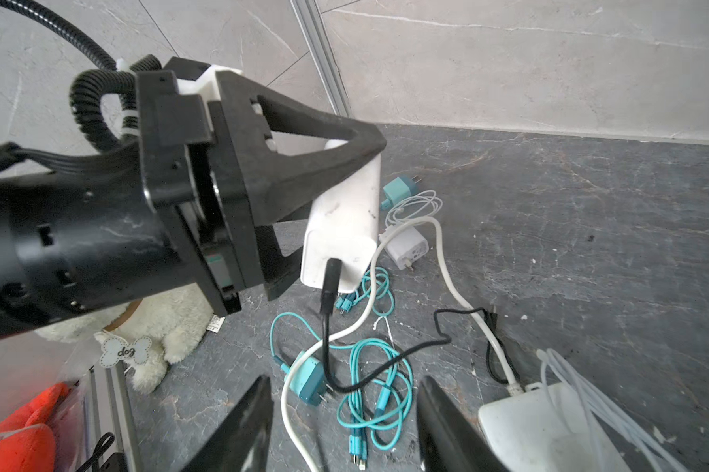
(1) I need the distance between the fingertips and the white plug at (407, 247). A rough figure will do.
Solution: Approx. 0.28 m.
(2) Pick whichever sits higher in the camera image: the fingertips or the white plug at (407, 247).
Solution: The white plug at (407, 247).
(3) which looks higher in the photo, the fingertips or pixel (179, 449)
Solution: The fingertips.
